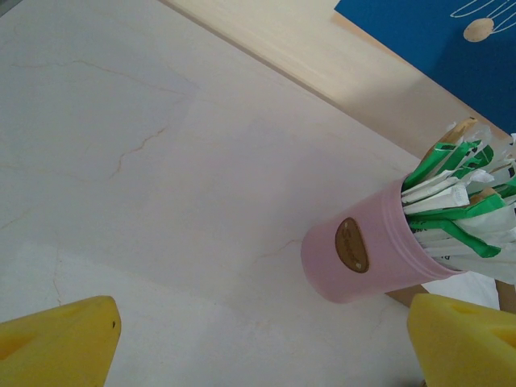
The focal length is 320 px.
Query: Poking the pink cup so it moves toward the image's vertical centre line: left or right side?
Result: right
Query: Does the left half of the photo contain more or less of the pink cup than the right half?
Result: less
